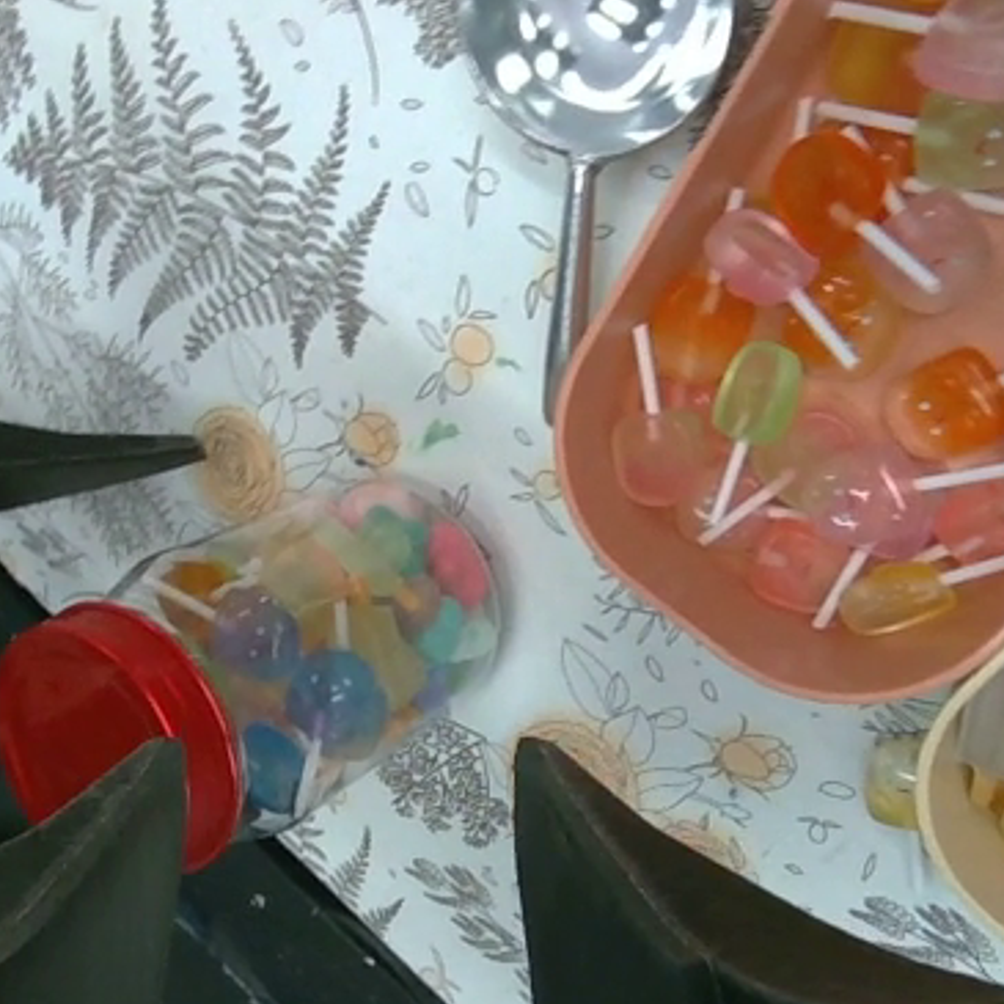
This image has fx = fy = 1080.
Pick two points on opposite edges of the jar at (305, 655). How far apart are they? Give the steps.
Physical span ≈ 13.9 cm
Opposite edges: (11, 783), (490, 575)
Span in pixels = sqrt((490 - 11)^2 + (783 - 575)^2) = 522 px
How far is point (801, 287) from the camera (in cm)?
21.9
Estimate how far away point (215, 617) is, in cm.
24.4
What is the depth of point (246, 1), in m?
0.300
